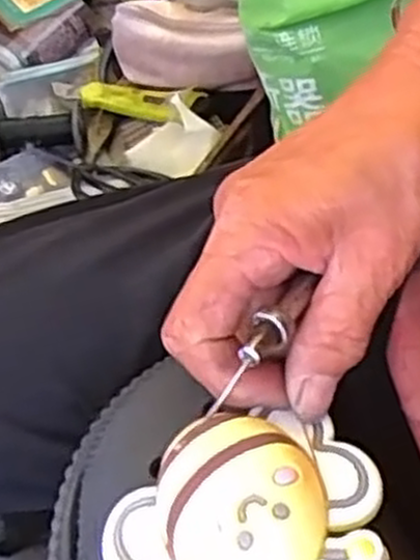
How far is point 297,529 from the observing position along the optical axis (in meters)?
0.25

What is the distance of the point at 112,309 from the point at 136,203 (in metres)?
0.07

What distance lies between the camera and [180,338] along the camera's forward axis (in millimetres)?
270

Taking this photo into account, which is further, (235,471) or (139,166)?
(139,166)

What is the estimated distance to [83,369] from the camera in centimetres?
34.6

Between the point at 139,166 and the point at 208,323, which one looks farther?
the point at 139,166

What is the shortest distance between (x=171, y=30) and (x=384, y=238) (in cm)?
66.3

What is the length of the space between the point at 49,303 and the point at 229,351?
100 mm

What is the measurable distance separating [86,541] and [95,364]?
0.08 m

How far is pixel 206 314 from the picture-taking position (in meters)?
0.27

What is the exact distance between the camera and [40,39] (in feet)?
3.19

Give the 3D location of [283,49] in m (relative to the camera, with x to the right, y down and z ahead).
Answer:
(0.065, -0.204, 0.706)

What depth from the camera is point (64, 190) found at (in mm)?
893

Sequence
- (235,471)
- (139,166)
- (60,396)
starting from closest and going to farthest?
(235,471)
(60,396)
(139,166)

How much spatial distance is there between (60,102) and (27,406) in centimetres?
67.4

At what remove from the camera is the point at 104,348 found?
0.35 metres

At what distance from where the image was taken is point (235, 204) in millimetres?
269

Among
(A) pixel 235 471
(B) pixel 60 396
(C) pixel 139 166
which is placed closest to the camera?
(A) pixel 235 471

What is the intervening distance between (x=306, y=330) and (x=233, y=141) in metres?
0.61

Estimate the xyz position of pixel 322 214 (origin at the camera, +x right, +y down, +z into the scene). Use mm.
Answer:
(36, -21, 261)

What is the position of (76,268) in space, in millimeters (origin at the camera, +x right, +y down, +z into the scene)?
(-56, -6, 356)

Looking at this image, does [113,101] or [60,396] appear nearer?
[60,396]

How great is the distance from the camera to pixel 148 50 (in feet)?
2.90
